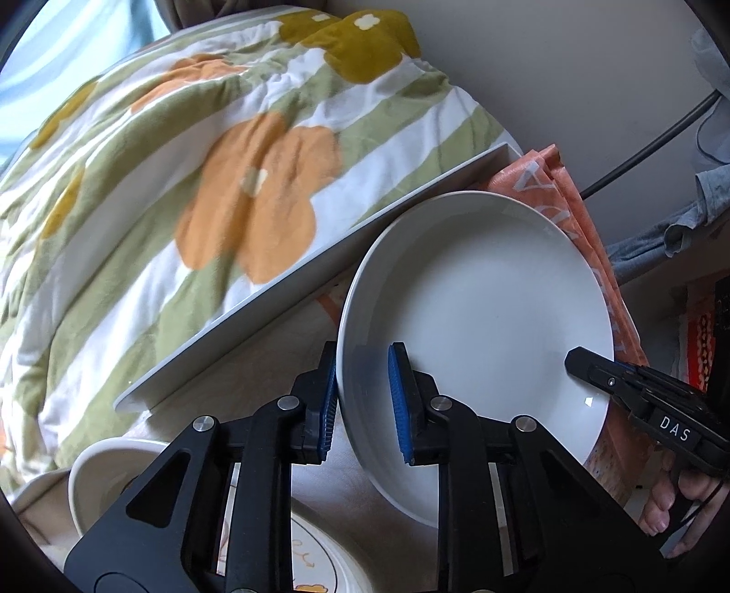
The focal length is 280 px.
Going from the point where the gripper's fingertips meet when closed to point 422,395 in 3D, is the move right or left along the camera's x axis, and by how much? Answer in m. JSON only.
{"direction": "right", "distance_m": 0.019}

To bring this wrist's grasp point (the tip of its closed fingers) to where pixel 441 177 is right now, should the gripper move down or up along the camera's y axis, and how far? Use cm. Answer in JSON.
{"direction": "up", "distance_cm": 8.7}

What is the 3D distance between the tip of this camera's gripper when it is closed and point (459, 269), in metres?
0.066

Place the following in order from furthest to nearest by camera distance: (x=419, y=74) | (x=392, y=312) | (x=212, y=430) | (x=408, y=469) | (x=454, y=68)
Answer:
(x=454, y=68)
(x=419, y=74)
(x=392, y=312)
(x=408, y=469)
(x=212, y=430)

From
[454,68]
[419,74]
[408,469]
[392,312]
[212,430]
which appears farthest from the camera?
[454,68]

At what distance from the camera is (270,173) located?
35.3 cm

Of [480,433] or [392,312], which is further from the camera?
[392,312]

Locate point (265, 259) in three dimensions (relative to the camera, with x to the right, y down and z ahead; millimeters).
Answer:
(-118, -24, 321)

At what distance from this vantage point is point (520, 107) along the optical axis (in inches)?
20.12

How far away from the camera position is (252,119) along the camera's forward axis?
1.204 ft

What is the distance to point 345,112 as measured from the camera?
0.398 metres

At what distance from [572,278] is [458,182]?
3.73 inches

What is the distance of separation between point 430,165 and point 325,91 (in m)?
0.219

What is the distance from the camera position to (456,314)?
140mm

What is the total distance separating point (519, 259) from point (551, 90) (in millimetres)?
592

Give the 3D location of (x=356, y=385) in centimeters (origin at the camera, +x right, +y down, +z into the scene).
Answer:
(-0.3, 4.1, 10.5)

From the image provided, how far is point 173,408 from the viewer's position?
0.318ft

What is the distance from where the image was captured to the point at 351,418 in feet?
0.309

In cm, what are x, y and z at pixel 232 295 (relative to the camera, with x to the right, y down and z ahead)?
(-15.3, 1.9, 30.0)

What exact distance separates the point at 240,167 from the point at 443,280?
1.091 ft

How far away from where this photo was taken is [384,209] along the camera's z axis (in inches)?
4.84

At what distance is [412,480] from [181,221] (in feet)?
1.241

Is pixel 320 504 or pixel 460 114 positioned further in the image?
pixel 460 114

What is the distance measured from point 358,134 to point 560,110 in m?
0.480

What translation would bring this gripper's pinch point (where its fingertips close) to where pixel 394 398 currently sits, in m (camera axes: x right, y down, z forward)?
(0.010, 0.006, -0.042)

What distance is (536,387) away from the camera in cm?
14.0

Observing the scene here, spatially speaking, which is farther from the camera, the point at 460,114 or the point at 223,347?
the point at 460,114
